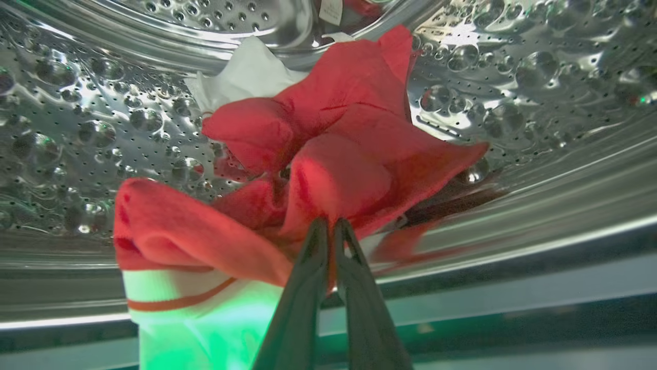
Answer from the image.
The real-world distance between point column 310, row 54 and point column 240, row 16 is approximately 3 inches.
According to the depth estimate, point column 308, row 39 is 11 inches from the camera.
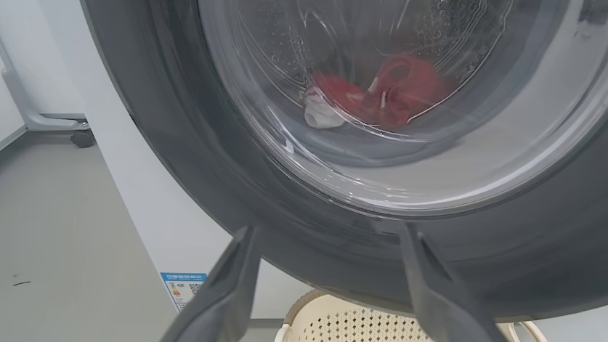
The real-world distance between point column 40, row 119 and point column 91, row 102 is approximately 33 inches.
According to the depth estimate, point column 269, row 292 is 18 inches from the camera.
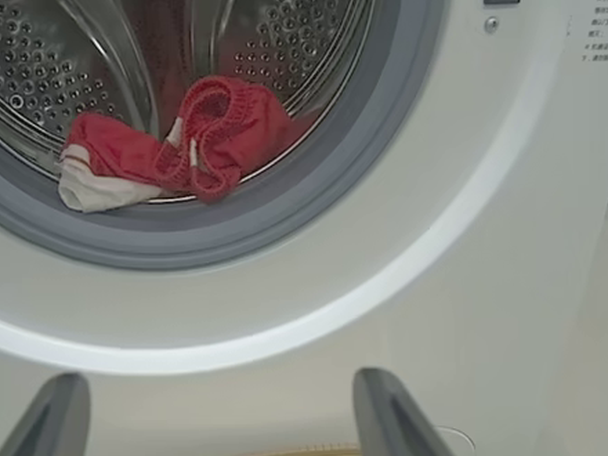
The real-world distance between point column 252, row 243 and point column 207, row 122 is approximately 4 inches.
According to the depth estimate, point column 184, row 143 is 19 inches from the camera.
